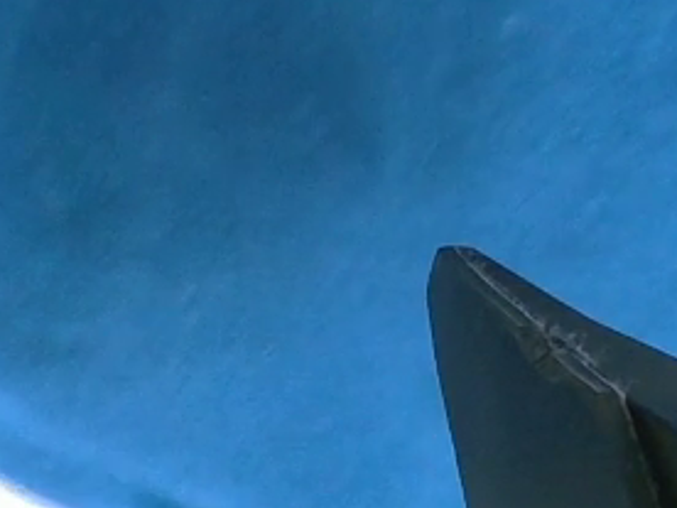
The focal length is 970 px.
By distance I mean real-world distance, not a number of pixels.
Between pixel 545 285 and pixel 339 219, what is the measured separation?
5.1 centimetres

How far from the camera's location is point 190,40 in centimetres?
16.7

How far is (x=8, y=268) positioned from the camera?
0.611 ft

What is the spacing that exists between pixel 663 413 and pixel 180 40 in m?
0.109

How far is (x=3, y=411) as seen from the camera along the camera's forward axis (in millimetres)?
207

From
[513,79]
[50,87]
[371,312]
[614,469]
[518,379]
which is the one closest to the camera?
[614,469]

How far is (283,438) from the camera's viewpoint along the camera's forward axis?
0.230m

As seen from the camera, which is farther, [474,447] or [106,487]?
[106,487]

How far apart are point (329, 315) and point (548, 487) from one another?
0.352 ft

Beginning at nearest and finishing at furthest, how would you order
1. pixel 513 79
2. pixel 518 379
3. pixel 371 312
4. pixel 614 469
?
pixel 614 469 < pixel 518 379 < pixel 513 79 < pixel 371 312

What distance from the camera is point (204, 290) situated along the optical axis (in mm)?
200

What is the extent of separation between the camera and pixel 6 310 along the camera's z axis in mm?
192

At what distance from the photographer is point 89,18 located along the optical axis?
0.525 feet

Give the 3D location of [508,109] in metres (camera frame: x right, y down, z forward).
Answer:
(0.033, -0.028, 0.190)

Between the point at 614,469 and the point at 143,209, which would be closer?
the point at 614,469

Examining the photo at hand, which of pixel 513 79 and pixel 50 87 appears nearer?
pixel 50 87

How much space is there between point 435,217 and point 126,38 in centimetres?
7.4

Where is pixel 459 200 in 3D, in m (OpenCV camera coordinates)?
(0.024, -0.011, 0.200)

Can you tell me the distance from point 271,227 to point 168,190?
0.075ft

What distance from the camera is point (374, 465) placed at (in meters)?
0.241

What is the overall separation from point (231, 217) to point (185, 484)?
7.5 centimetres

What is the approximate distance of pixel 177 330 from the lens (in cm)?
20.4

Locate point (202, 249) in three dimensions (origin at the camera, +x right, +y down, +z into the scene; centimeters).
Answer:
(-2.8, -0.1, 19.3)
